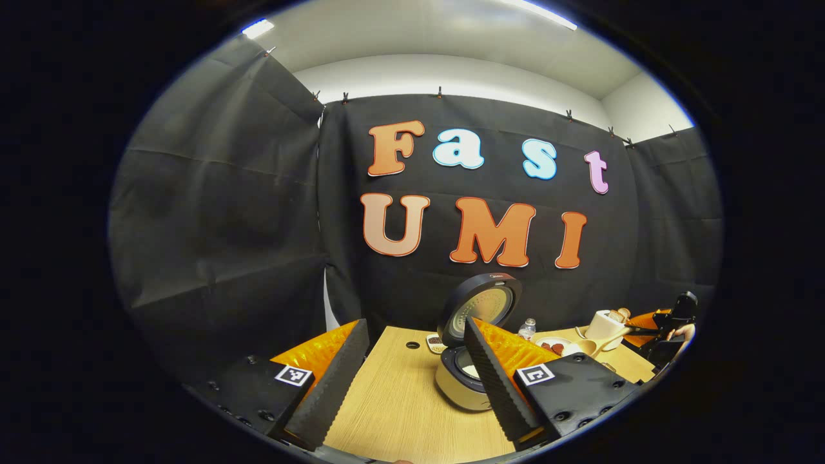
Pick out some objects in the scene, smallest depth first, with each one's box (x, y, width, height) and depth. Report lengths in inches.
- rice cooker: [435, 273, 87, 138]; 19.2 in
- clear glass jar: [518, 318, 18, 23]; 23.1 in
- orange letter: [555, 212, 32, 57]; 30.5 in
- blue letter: [522, 139, 34, 41]; 31.1 in
- orange letter: [449, 197, 87, 70]; 33.3 in
- blue letter: [432, 129, 52, 40]; 33.4 in
- orange letter: [368, 121, 57, 56]; 35.5 in
- orange letter: [361, 193, 69, 63]; 36.9 in

